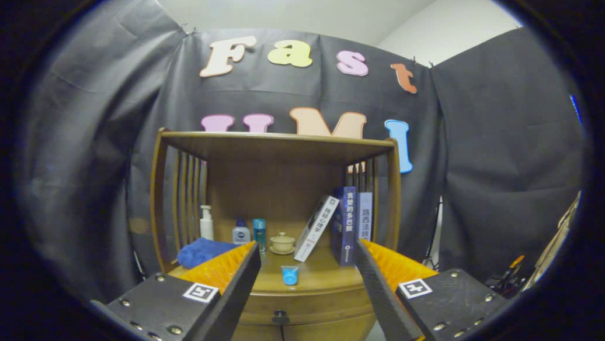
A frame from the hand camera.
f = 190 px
I'd like the distance from the camera to the spot at (x=386, y=127). I need it in millimeters. Format: JSON
Answer:
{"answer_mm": 865}
Let me check the distance from the closed curved-front wooden drawer near (x=305, y=304) to the wooden countertop near (x=319, y=276). I need it in millimeters. Format: JSON
Answer:
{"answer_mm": 115}
How far into the scene is the closed curved-front wooden drawer near (x=305, y=304), counting from the camera in millimeters? Format: JSON
Answer:
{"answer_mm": 312}
Need the farther of the spot at (x=194, y=103) and the spot at (x=390, y=146) from the camera. Format: JSON
Answer:
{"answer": "spot at (x=194, y=103)"}
How far off is the wooden countertop near (x=319, y=276) from whoever took this picture in millimeters? Format: JSON
Answer:
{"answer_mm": 420}
